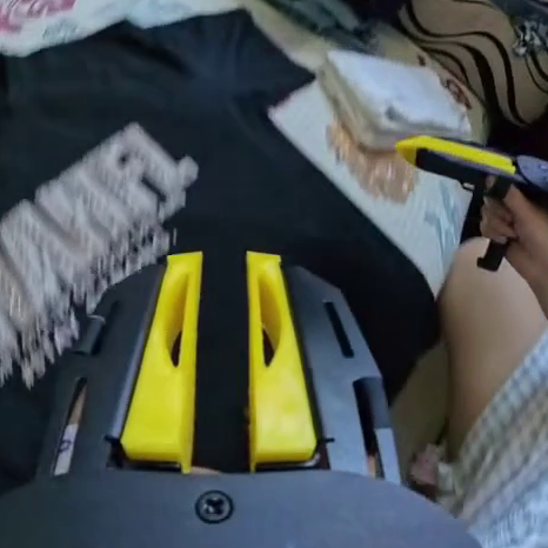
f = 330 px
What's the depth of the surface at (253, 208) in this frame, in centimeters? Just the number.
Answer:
39.0
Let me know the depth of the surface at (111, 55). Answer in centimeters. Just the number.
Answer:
39.2
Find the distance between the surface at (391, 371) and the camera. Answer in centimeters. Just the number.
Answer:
41.5
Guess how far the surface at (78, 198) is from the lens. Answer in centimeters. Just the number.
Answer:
33.4
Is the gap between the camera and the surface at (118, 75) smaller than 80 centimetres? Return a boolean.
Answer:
true
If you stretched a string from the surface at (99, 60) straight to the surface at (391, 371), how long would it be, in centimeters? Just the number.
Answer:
60.6
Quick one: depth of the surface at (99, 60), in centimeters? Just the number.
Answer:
38.1
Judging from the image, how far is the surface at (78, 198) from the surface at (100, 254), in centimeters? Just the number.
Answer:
7.7
